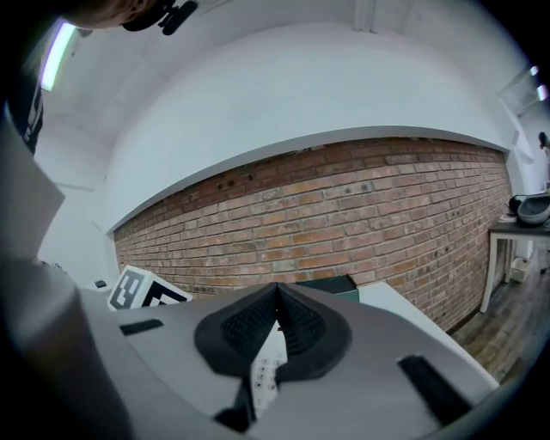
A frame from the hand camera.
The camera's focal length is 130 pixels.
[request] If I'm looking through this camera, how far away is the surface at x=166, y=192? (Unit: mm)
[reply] about 667 millimetres
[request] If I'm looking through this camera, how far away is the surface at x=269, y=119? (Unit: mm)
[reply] about 495 millimetres
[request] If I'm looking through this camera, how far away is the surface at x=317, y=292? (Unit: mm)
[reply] about 88 millimetres
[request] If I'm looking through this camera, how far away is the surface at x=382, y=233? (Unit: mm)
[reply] about 508 millimetres
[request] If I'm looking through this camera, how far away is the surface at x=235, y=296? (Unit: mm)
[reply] about 78 millimetres
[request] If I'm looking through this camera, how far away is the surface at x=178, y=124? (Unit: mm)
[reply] about 642 millimetres
